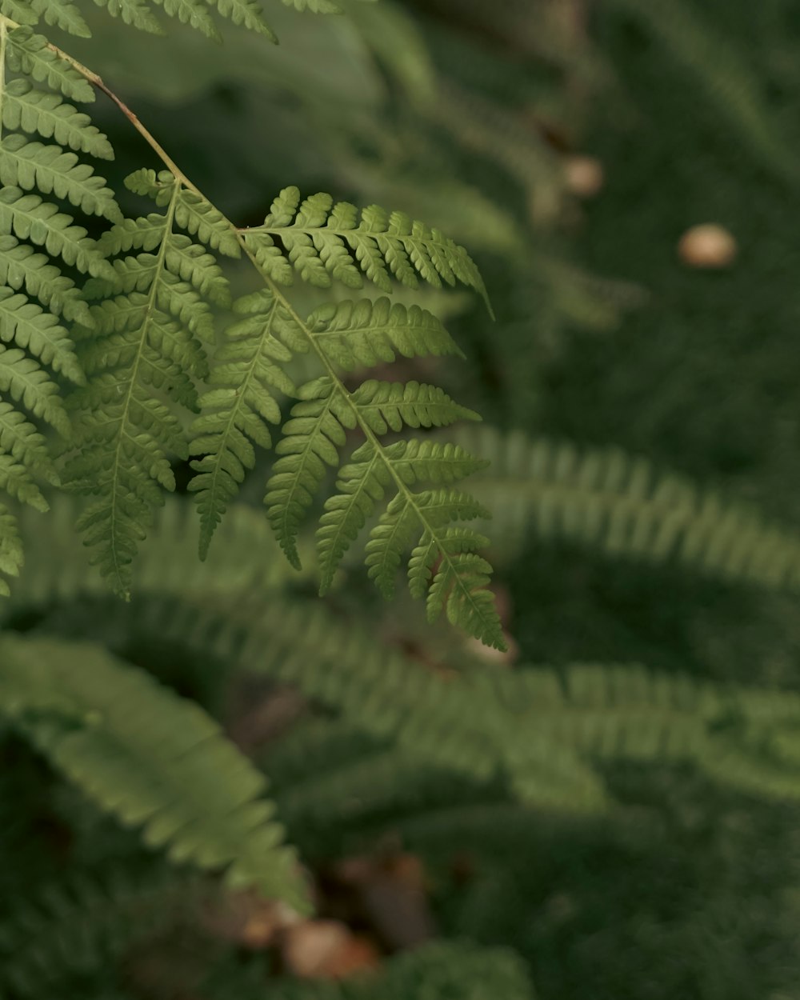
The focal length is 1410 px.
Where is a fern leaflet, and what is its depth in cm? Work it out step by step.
Pixel: (140, 366)
Endpoints: (113, 588), (173, 177)
Size in pixels = √((173 − 113)² + (588 − 177)²) = 415 px
Physical size ≈ 8.5 cm
Distance = focal length × physical size / size in pixels = 1410 × 8.5 / 415 = 28.9 cm
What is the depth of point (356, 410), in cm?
28.6
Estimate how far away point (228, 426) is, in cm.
28.6
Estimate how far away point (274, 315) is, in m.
0.29
